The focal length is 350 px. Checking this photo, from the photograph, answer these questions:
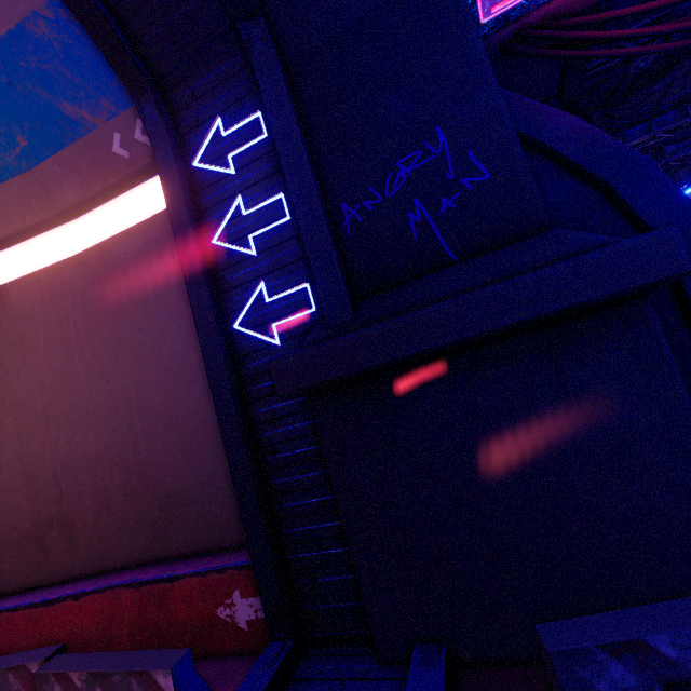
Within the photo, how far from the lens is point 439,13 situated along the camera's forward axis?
15.0 feet

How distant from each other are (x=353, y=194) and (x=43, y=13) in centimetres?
567

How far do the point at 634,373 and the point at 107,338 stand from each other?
840cm

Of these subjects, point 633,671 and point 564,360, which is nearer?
point 633,671

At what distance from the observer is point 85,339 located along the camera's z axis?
23.1 ft

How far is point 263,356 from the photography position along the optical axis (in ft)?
17.2

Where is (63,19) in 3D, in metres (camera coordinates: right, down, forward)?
(-4.43, -5.11, 5.42)

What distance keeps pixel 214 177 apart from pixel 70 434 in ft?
19.1

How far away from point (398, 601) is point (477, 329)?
337cm

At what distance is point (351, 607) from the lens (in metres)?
4.70

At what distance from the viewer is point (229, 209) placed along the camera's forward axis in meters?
5.52

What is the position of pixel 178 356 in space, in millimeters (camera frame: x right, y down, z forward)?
(-3099, 211, 6418)

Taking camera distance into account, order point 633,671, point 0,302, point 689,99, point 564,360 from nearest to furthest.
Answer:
point 633,671, point 564,360, point 0,302, point 689,99

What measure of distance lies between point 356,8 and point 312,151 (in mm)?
2023

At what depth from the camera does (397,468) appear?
4191mm

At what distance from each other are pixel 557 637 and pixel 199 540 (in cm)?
556

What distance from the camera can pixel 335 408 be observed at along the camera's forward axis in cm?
447

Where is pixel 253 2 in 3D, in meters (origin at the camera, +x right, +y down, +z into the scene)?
(-1.31, -4.86, 4.90)

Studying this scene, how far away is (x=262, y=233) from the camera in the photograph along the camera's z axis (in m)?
5.31

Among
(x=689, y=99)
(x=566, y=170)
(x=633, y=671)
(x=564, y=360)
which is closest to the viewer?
(x=633, y=671)

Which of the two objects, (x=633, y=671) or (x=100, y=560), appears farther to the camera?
(x=100, y=560)

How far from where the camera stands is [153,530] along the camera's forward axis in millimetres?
6430

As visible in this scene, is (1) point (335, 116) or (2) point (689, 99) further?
(2) point (689, 99)
